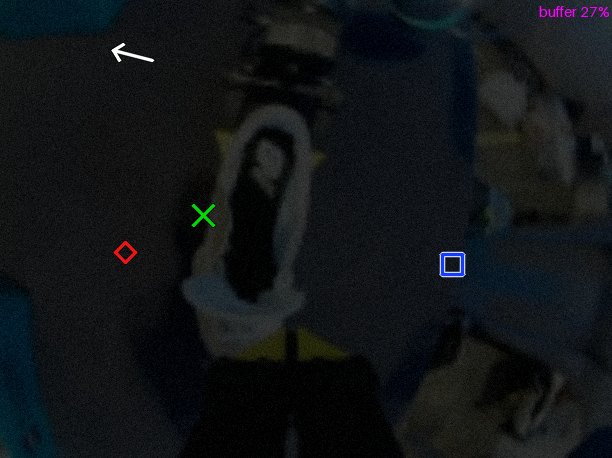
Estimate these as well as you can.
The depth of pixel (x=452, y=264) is forty-one centimetres.
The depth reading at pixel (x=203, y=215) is thirty-two centimetres.
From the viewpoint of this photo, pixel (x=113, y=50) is twenty-seven centimetres away.
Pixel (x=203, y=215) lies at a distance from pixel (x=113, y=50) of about twenty-nine centimetres.
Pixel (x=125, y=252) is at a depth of twenty-nine centimetres.
